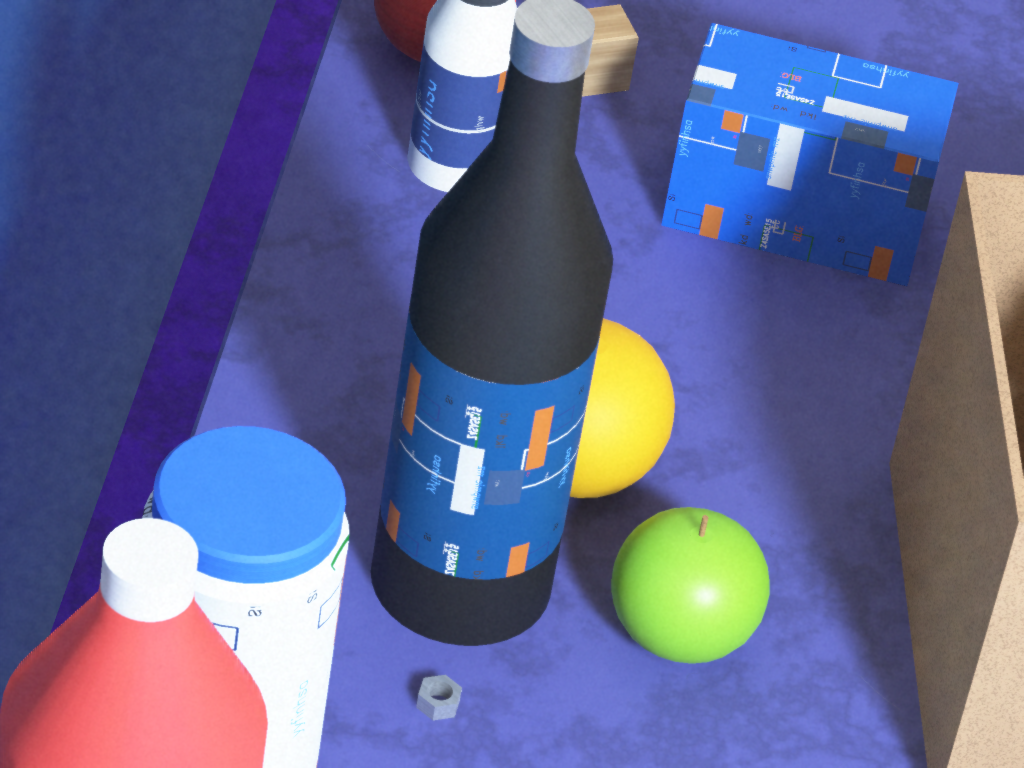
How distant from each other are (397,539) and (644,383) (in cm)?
13.1

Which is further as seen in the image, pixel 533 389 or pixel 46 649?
pixel 533 389

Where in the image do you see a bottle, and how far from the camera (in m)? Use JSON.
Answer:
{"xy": [498, 359], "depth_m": 1.685}

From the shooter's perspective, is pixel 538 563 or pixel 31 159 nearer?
pixel 538 563

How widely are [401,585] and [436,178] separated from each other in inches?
10.70

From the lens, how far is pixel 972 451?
1737 millimetres

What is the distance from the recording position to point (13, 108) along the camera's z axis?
216.1 centimetres

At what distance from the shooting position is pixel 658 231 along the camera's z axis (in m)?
2.00

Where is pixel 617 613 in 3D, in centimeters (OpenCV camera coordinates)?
(4.3, 9.4, 179.3)

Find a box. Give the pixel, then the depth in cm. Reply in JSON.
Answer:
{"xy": [808, 153], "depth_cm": 195.2}

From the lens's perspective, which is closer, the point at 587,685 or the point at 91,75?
the point at 587,685

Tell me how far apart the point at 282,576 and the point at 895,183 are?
0.45 metres

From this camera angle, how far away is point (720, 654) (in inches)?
70.27

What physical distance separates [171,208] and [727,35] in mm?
910

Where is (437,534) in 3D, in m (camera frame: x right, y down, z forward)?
(-0.030, 0.060, 1.757)

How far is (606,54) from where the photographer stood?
2.04 metres

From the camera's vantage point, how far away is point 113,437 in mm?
2793

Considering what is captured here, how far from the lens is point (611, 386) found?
182.0 centimetres

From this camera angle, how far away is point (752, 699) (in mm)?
1796
